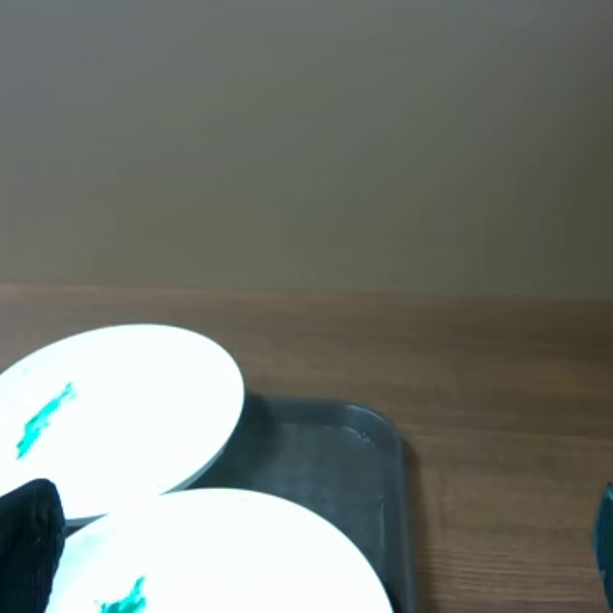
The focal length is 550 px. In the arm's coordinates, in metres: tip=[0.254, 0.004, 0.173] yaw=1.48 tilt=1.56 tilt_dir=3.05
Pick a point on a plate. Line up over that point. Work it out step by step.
Plate: at (104, 418)
Spot straight below the gripper: below the picture
Error right in the picture ≈ -0.162 m
Error up in the picture ≈ 0.258 m
Picture right, in the arm's axes = (cos(yaw), sin(yaw)) = (cos(1.48), sin(1.48)) = (0.091, 0.996)
Picture up, in the arm's axes = (-sin(yaw), cos(yaw)) = (-0.996, 0.091)
Move = error right · picture right + error up · picture up = -0.162 · (0.091, 0.996) + 0.258 · (-0.996, 0.091) = (-0.272, -0.138) m
New position = tip + move = (0.254, 0.004) + (-0.272, -0.138) = (-0.018, -0.134) m
Distance to move = √((-0.272)² + (-0.138)²) = 0.305 m
Lined up before the move (within 0.02 m)? 0.305 ≥ 0.02, so no
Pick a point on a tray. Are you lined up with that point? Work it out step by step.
Tray: at (312, 452)
Spot straight below the gripper: below the picture
Error right in the picture ≈ -0.009 m
Error up in the picture ≈ 0.232 m
Picture right, in the arm's axes = (cos(yaw), sin(yaw)) = (cos(1.48), sin(1.48)) = (0.091, 0.996)
Picture up, in the arm's axes = (-sin(yaw), cos(yaw)) = (-0.996, 0.091)
Move = error right · picture right + error up · picture up = -0.009 · (0.091, 0.996) + 0.232 · (-0.996, 0.091) = (-0.232, 0.012) m
New position = tip + move = (0.254, 0.004) + (-0.232, 0.012) = (0.022, 0.016) m
Distance to move = √((-0.232)² + 0.012²) = 0.232 m
Lined up (within 0.02 m)? 0.232 ≥ 0.02, so no
